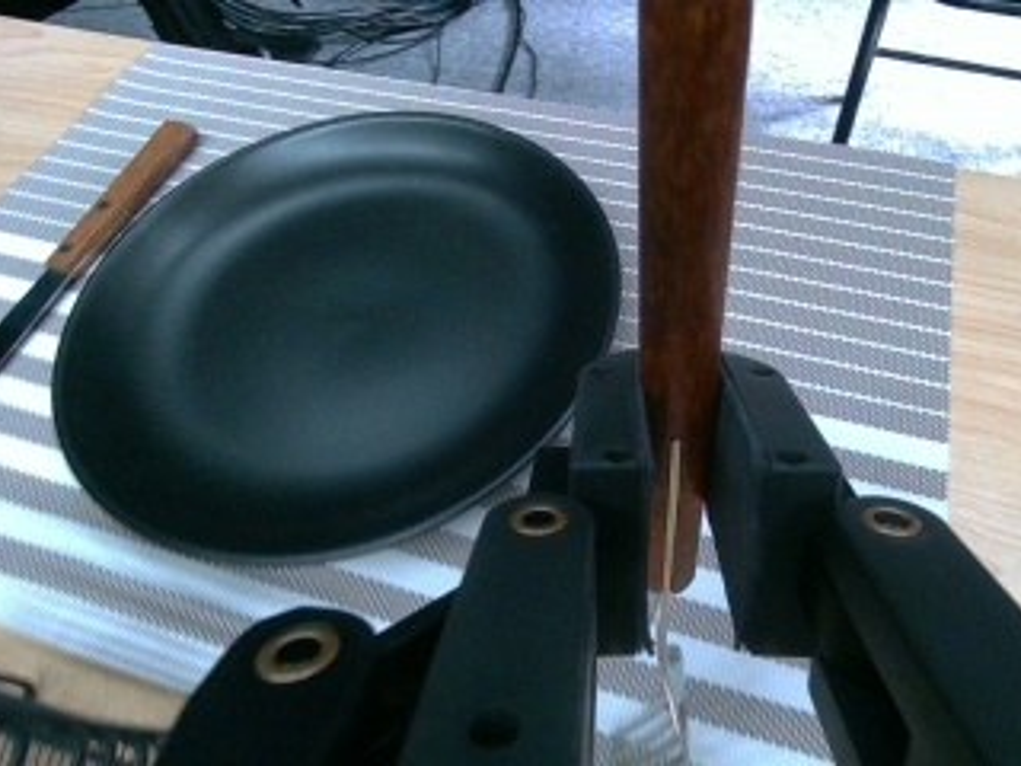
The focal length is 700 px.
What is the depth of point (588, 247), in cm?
27.4
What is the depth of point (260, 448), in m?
0.250
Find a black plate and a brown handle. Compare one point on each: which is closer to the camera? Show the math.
Black plate: pixel (339, 323), depth ≈ 27.9 cm
Brown handle: pixel (151, 167), depth ≈ 33.6 cm
Depths: 27.9 < 33.6
Closer: black plate
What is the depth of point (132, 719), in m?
0.213
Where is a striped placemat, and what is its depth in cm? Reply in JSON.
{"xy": [843, 228], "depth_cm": 30.2}
